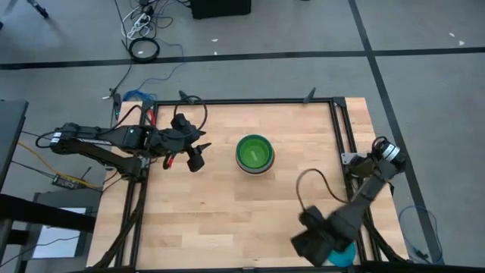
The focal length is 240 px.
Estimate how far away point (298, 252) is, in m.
0.71
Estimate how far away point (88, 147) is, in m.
0.78
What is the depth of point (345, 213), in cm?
58.7
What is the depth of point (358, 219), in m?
0.58
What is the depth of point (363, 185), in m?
0.60
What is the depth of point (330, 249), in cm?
61.8
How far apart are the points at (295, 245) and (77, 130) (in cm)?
70.0
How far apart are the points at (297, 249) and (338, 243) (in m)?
0.15
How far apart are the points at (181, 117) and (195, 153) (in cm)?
12.6
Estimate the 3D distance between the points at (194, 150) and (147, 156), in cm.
13.5
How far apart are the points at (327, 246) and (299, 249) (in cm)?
12.7
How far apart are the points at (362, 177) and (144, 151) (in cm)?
77.3
